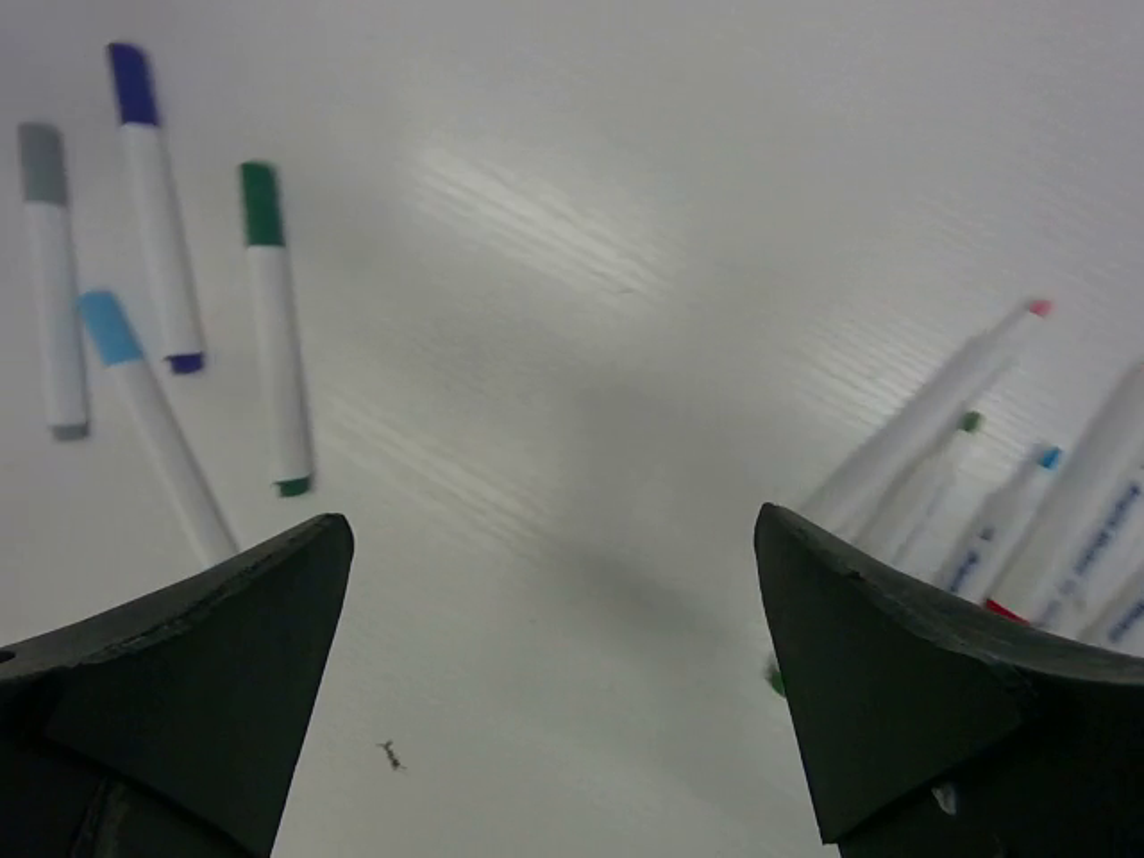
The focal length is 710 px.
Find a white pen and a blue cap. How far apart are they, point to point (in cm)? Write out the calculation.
White pen: pixel (42, 142), depth ≈ 26.6 cm
Blue cap: pixel (129, 61), depth ≈ 25.6 cm
Offset across the image ≈ 4.7 cm
Depth offset = 26.6 - 25.6 = 1.0 cm
Total distance = sqrt(offset across the image^2 + depth offset^2) = sqrt(4.7^2 + 1.0^2) = 4.8 cm
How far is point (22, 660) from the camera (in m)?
0.07
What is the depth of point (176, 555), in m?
0.28
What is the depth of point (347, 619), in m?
0.27
